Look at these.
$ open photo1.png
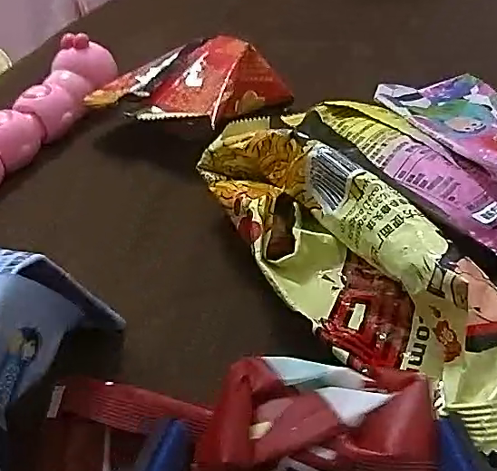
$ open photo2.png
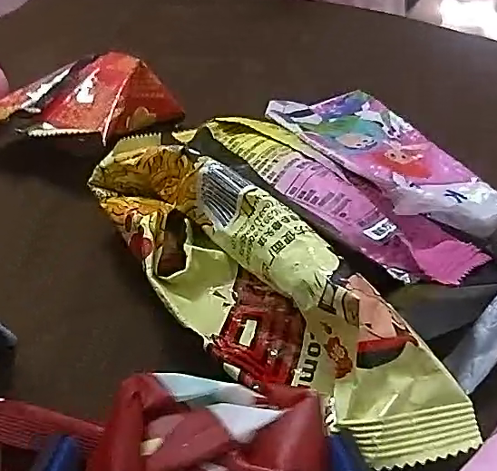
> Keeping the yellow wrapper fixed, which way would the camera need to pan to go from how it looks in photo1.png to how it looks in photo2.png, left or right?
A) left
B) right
B
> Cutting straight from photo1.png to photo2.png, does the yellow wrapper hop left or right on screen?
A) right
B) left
B
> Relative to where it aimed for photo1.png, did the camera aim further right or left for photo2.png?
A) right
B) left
A
